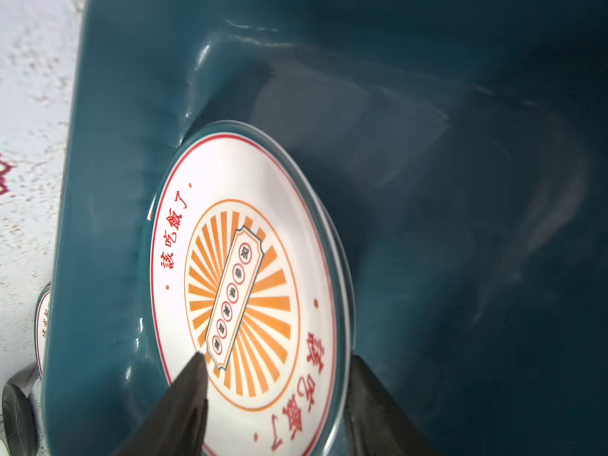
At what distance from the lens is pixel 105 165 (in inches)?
6.20

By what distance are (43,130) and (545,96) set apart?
30.7 cm

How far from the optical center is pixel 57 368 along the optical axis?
0.189 m

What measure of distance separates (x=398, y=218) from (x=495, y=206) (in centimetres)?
3.6

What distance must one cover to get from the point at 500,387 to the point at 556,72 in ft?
0.360

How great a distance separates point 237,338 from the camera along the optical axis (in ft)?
0.477

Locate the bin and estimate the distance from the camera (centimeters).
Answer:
[470,197], 11.5 centimeters

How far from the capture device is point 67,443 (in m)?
0.197

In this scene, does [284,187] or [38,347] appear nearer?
[284,187]

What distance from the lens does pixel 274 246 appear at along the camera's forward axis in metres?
0.121

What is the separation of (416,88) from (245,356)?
0.484 ft

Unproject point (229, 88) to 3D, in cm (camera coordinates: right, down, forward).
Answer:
(-4.9, -8.6, 16.4)

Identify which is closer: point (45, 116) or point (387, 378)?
point (387, 378)

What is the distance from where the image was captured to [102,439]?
21.0 centimetres

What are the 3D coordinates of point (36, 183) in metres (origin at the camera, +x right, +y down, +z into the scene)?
(-0.248, -0.038, 0.214)

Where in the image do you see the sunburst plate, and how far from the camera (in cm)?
[242, 277], 14.1 cm

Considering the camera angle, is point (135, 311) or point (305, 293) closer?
point (305, 293)

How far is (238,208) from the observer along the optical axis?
138mm

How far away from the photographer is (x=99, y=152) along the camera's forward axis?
15.2 cm
